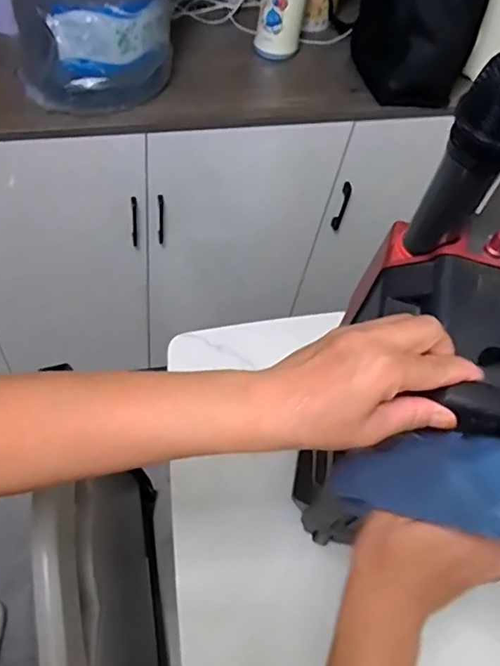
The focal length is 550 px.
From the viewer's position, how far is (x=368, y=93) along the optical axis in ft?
3.464

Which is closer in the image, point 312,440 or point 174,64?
point 312,440

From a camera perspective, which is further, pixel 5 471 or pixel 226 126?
pixel 226 126

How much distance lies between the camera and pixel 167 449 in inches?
12.98

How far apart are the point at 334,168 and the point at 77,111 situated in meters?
0.502

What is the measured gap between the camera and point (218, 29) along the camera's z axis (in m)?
1.104

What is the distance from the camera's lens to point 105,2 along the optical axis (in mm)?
787

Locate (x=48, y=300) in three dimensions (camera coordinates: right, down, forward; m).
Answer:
(-0.467, -0.075, 1.230)

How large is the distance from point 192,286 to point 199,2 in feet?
1.980

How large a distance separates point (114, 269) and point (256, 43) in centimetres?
53.1

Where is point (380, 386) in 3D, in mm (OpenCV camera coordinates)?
(71, 30, 322)

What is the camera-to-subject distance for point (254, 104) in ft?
3.342

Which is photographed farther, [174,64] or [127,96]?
[174,64]

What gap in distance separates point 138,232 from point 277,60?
42.8 centimetres

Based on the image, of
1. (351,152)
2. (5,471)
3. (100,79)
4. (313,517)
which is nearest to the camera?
(5,471)

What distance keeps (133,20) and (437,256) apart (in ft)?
2.189

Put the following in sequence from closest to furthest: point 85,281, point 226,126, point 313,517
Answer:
point 313,517, point 226,126, point 85,281

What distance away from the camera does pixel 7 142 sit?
0.879 m

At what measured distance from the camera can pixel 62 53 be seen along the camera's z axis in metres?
0.821

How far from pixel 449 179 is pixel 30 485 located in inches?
12.98

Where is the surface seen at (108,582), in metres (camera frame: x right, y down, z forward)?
(-0.232, 0.407, 0.883)

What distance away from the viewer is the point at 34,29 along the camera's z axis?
2.739 ft

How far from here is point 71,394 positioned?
1.089ft
